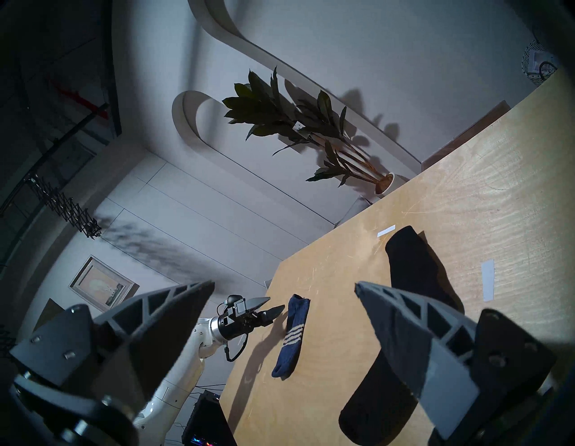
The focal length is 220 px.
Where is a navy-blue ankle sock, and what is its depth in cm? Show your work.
Position in the image: (292, 336)
Edges: (282, 379), (301, 297)
Span in the image = sqrt((301 - 282)^2 + (379 - 297)^2) = 84 px
True span ≈ 18.7 cm
Depth = focal length * true span / span in the image = 220 * 18.7 / 84 = 49.0 cm
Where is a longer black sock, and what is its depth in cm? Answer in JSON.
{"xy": [414, 271], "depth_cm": 27.3}
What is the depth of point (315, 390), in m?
0.33
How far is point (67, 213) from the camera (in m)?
1.48
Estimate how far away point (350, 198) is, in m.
2.32
